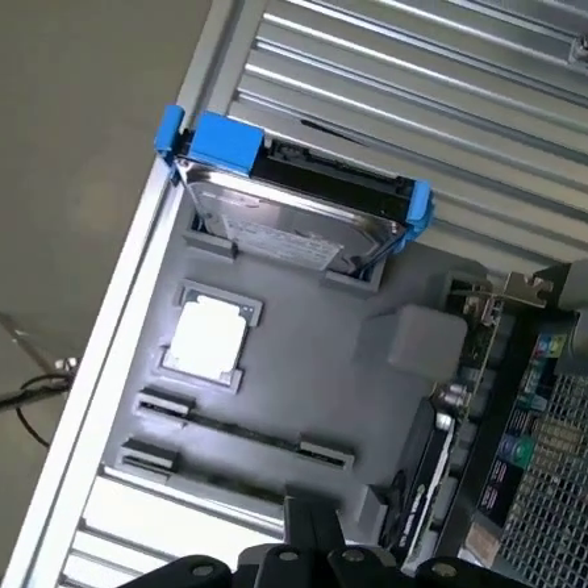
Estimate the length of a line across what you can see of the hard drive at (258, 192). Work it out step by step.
True size ≈ 10.6 cm
Edges: (171, 163), (406, 241)
Size in the image = √((406 - 171)² + (241 - 163)²) = 248 px
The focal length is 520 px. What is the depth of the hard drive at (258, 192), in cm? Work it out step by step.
Distance = focal length · true size / size in the image = 520 · 10.6 / 248 = 22.2 cm
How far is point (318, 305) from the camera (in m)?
0.35
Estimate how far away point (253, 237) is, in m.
0.29
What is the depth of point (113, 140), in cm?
124.0
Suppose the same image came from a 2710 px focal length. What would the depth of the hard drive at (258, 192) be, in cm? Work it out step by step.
Distance = focal length · true size / size in the image = 2710 · 10.6 / 248 = 115.8 cm
